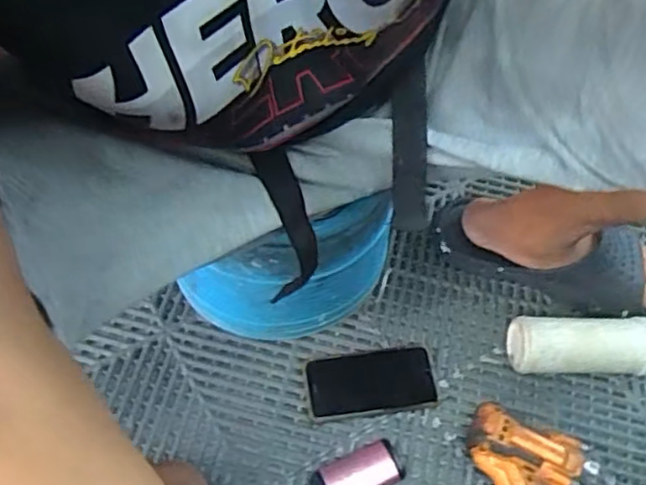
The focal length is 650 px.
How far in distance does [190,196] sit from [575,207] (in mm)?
395

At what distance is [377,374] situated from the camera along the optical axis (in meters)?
0.70

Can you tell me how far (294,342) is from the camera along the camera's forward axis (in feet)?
2.32

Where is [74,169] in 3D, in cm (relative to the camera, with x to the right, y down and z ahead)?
(-12.5, -3.7, 32.9)

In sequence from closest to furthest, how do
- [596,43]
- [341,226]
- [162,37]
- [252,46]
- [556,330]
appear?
1. [162,37]
2. [252,46]
3. [596,43]
4. [341,226]
5. [556,330]

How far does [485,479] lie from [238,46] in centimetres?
50.6

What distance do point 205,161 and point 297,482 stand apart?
0.37m

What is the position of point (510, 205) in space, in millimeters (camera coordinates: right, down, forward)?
(199, -39, 693)

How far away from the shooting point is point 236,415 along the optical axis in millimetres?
668

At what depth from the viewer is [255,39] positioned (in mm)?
331

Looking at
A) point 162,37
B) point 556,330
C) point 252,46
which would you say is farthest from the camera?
point 556,330

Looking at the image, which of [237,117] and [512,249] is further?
[512,249]

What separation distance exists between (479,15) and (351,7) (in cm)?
14.1

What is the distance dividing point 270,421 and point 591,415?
13.31 inches

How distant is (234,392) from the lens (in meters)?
0.68

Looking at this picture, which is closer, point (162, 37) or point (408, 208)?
point (162, 37)

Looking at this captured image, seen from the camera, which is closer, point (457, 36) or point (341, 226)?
point (457, 36)

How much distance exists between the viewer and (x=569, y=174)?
0.43 m

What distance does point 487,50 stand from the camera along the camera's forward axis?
0.43m

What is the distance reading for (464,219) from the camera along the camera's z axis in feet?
2.44

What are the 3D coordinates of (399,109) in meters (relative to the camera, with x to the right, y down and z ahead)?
(0.052, -0.090, 0.441)

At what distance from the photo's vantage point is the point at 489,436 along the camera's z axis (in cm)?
61.3

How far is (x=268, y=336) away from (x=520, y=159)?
14.17 inches
